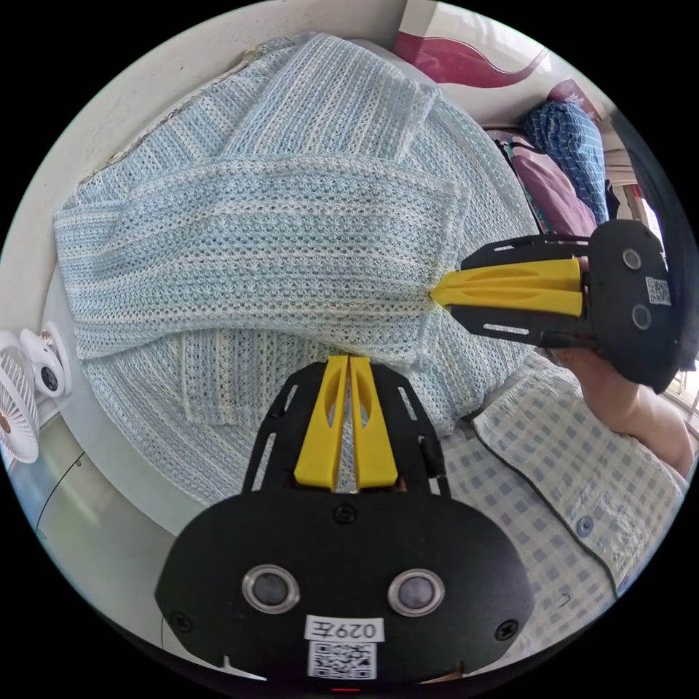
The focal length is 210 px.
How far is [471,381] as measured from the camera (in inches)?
10.74

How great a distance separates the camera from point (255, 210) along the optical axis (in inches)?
6.61

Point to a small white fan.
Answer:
(22, 407)

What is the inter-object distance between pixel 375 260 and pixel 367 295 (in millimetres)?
39

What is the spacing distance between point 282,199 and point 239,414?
25.6 centimetres

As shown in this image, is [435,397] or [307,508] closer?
[307,508]

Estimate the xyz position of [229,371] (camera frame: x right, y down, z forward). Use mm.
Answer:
(-144, 18, 216)

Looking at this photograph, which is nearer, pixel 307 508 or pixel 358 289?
pixel 307 508

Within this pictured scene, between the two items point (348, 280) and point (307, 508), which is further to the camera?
point (348, 280)

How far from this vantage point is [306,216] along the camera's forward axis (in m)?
0.183

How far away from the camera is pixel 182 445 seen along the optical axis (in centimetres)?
23.1

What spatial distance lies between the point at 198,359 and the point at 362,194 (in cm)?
26.8

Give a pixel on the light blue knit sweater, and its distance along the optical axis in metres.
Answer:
[277,240], 0.185 metres

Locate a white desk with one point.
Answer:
[108, 465]

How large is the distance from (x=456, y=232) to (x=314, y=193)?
0.582 ft

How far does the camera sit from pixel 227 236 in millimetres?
171

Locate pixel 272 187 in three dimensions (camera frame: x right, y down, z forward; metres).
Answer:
(-0.085, -0.181, 0.164)

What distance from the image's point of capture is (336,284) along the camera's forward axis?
0.662 ft

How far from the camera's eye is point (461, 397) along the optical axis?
0.281 metres

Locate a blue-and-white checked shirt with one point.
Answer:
(554,472)

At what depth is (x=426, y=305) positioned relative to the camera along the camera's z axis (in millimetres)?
233
